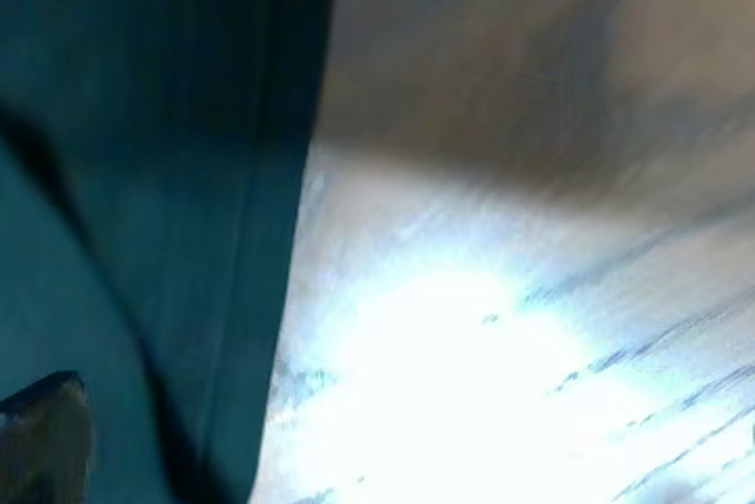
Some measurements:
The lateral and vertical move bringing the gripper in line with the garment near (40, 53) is 8.8 cm left and 3.2 cm up.
